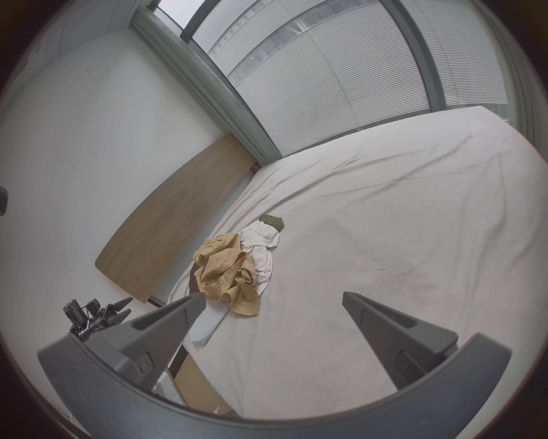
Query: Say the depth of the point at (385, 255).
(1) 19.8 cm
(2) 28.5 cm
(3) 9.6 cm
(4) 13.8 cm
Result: (2)
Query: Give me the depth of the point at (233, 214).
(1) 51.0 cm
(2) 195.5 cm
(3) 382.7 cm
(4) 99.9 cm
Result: (4)
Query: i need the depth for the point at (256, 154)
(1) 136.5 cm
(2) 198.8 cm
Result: (1)
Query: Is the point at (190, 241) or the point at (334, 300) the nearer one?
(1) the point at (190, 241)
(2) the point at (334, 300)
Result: (2)
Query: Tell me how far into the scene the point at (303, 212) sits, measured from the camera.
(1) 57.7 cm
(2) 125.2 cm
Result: (1)
